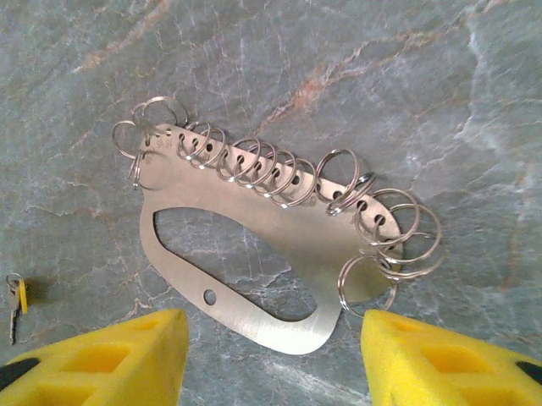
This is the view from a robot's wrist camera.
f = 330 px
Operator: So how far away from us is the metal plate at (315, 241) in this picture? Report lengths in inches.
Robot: approximately 5.4 inches
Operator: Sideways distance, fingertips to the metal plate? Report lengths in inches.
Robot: right: 0.7 inches
